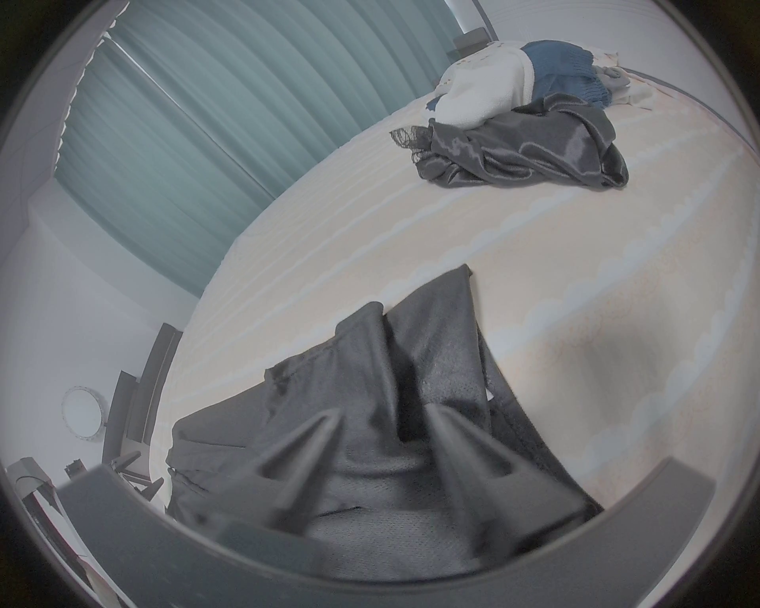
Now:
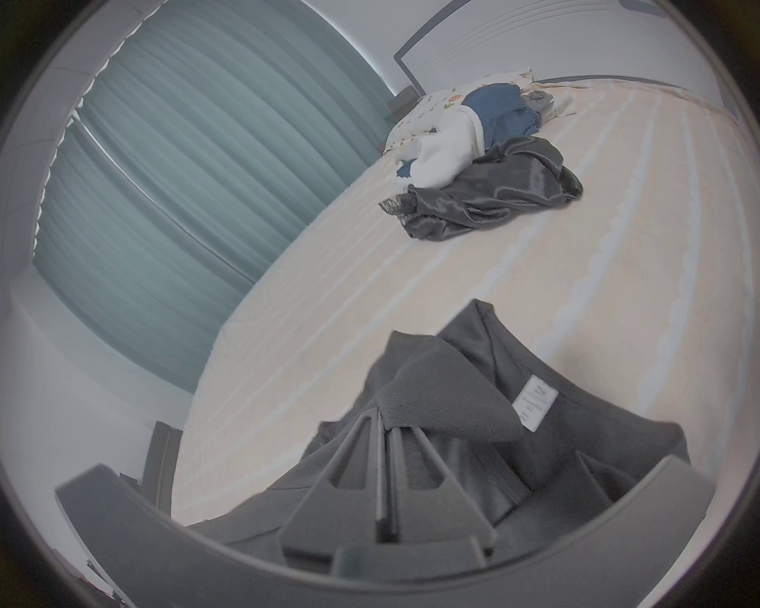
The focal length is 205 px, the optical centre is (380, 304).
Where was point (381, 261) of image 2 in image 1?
[383, 197]
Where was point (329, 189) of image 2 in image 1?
[369, 115]
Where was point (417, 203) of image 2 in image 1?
[431, 139]
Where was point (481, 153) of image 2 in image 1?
[524, 103]
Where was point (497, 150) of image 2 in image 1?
[541, 102]
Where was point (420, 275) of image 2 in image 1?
[411, 219]
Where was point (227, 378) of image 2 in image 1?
[227, 287]
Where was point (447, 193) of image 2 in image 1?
[466, 135]
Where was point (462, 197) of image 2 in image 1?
[483, 143]
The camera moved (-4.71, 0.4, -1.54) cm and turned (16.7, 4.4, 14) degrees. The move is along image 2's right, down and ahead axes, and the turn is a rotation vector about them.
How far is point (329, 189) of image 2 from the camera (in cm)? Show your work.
In image 1: (369, 115)
Lens distortion: too large to triangulate
Estimated depth: about 126.7 cm
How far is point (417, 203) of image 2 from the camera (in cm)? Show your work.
In image 1: (431, 139)
Lens distortion: too large to triangulate
Estimated depth: about 25.9 cm
